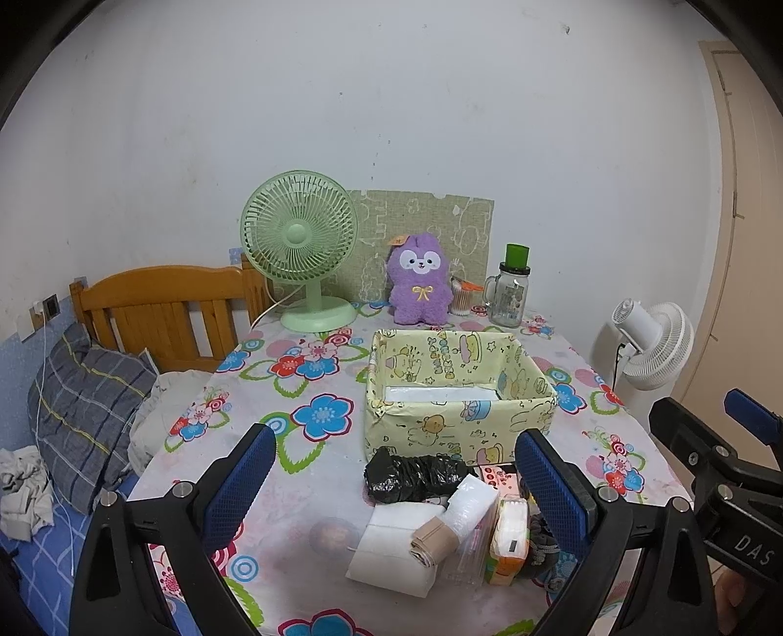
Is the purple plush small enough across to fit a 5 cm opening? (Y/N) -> N.
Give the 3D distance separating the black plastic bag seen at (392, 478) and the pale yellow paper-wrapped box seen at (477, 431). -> 9.4 cm.
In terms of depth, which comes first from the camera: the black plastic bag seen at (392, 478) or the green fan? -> The black plastic bag.
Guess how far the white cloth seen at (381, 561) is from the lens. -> 19.7 cm.
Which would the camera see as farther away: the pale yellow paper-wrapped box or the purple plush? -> The purple plush.
